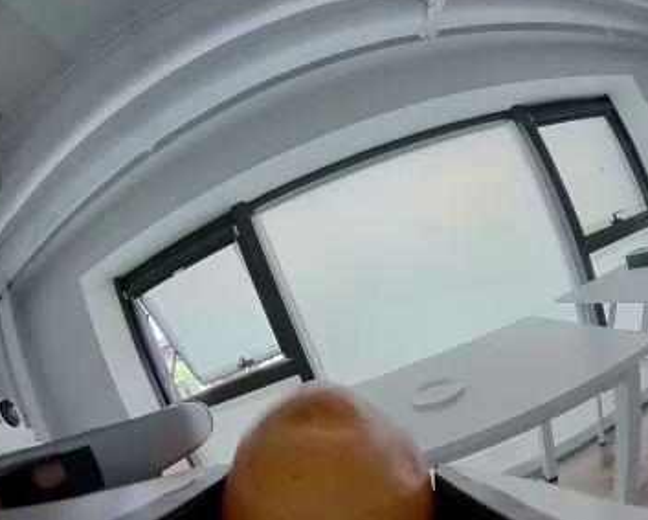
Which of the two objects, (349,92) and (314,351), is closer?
(349,92)

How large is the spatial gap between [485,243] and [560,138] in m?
0.870

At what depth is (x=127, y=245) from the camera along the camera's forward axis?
1250mm

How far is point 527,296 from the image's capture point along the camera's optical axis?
1288 mm

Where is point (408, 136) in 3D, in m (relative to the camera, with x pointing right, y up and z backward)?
(0.436, 0.661, -1.434)

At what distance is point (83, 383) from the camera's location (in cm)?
115.4

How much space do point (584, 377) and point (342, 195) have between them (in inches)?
50.78

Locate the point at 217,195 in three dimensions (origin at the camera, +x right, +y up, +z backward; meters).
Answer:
(-0.490, 0.310, -1.272)

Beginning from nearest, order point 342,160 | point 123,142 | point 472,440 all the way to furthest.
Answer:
point 472,440 < point 123,142 < point 342,160

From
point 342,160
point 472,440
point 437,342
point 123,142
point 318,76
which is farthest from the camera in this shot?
point 342,160

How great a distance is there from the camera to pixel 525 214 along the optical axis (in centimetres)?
135.4

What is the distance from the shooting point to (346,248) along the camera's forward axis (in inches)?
56.56

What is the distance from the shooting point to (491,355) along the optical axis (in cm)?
73.1

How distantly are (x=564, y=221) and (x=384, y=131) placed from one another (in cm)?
106.8

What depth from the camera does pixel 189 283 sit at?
1564mm

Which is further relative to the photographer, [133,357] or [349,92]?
[133,357]

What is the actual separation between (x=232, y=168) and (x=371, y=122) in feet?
2.078

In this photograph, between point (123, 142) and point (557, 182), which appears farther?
point (557, 182)

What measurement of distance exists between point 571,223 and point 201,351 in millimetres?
2263

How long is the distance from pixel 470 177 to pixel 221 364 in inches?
70.55

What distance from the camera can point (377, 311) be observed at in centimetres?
137.1

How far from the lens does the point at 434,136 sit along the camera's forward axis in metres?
1.421

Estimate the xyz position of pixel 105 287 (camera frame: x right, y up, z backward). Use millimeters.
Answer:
(-1281, -102, -1393)
